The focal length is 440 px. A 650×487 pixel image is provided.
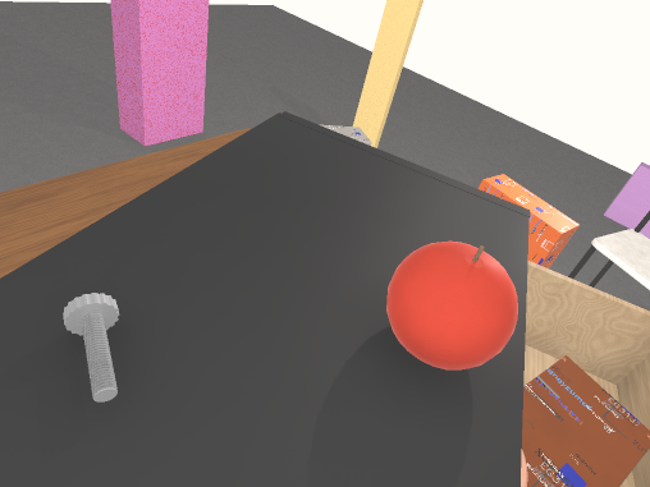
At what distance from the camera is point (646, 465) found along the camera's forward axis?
1.262 feet

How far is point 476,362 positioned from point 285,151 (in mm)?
280

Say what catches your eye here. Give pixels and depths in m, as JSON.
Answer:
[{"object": "bolt", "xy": [97, 350], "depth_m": 0.212}, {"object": "box", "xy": [573, 453], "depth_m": 0.332}]

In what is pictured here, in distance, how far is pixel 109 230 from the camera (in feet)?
0.977

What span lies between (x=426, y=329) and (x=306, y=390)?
7.2 cm

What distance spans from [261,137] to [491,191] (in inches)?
17.32

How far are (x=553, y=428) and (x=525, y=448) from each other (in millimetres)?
37

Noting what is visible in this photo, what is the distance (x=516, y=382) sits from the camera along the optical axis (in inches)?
10.53

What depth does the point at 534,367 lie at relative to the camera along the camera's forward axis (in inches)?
18.77

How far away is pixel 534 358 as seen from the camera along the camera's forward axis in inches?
19.19

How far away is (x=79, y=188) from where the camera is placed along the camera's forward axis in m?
0.813

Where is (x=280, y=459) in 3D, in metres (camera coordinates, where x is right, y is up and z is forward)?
(-0.020, -0.100, 0.205)

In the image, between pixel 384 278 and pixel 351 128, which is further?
pixel 351 128

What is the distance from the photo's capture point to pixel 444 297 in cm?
22.4

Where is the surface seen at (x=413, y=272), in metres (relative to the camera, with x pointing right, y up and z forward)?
(0.050, -0.016, 0.239)

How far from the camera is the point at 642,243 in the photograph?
2138 mm
